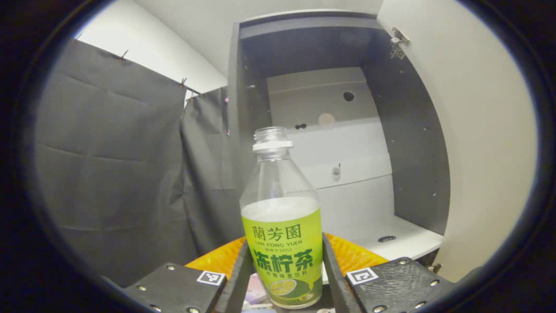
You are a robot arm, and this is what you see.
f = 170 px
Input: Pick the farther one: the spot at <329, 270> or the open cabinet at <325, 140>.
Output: the open cabinet at <325, 140>
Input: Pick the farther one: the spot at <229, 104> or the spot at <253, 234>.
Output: the spot at <229, 104>
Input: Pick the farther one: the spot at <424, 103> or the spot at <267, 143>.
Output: the spot at <424, 103>
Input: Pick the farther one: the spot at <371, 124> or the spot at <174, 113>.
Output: the spot at <174, 113>
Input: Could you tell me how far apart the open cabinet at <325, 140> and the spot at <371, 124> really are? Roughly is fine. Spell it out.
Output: eighteen centimetres
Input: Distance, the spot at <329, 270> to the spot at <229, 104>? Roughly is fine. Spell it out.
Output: twenty-seven centimetres
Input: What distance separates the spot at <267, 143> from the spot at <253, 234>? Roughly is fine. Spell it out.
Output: eight centimetres
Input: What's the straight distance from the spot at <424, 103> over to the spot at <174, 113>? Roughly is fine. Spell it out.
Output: one hundred thirty-three centimetres
